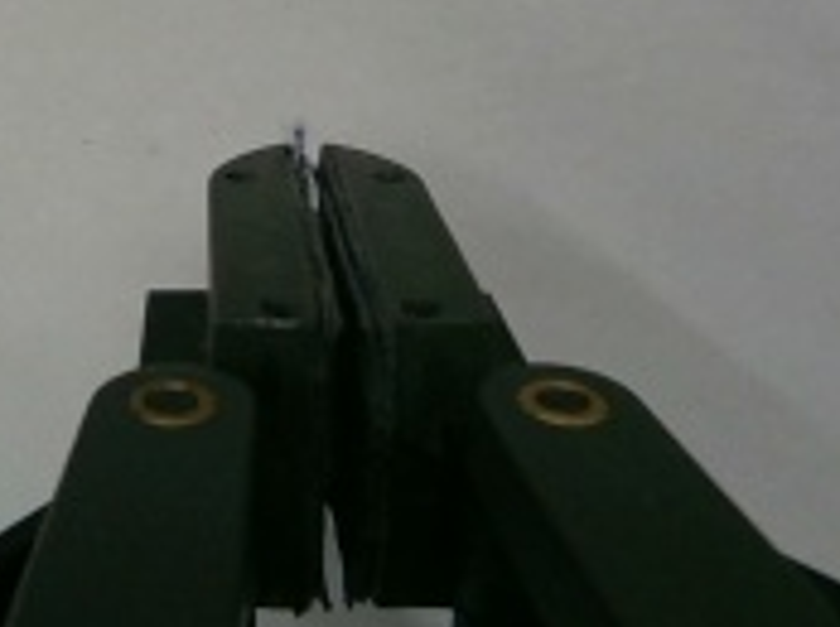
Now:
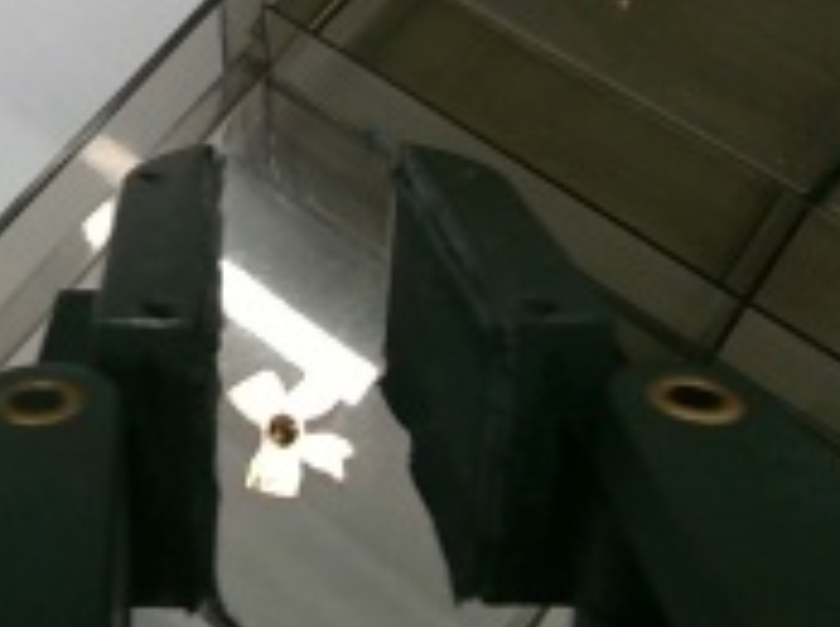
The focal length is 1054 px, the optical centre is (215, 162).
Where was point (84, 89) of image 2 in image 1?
out of view
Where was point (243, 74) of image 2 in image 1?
out of view
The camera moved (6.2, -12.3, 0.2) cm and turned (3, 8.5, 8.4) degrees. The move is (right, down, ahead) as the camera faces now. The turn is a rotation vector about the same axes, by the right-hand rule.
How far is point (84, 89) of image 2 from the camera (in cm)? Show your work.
Match in image 1: out of view, so can't triangulate
Depth ~ 21.1 cm
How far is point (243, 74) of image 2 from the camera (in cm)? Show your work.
Match in image 1: out of view, so can't triangulate
Depth ~ 15.7 cm
